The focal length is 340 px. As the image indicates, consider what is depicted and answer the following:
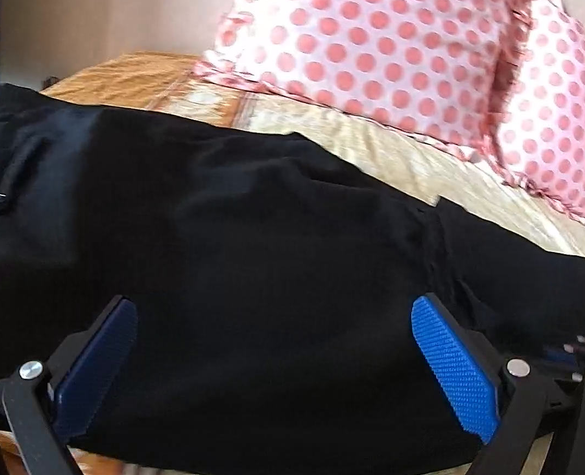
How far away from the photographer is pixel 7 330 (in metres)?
0.09

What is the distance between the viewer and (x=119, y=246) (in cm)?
15.3

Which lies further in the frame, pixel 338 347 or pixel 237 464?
pixel 338 347

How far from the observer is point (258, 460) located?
10.9cm

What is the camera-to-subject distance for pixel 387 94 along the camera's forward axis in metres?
0.45

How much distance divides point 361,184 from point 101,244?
0.691 ft

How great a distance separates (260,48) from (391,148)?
0.783 feet

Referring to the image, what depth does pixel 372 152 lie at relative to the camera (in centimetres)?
38.2

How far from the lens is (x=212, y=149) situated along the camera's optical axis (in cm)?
25.2

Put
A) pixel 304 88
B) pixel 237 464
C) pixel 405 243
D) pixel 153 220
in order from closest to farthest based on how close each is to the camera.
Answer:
pixel 237 464, pixel 153 220, pixel 405 243, pixel 304 88

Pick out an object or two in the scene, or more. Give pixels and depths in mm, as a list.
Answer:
- yellow bedspread (468, 177): 435 mm

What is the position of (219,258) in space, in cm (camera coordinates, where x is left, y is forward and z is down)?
(3.9, 17.9, 1.2)

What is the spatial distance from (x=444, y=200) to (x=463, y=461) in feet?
0.76

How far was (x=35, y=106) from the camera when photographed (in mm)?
212

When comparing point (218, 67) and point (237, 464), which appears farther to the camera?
point (218, 67)

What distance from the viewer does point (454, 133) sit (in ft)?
1.57

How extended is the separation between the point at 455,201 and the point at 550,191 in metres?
0.35

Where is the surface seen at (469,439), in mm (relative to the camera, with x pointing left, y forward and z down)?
(-91, 131, 105)
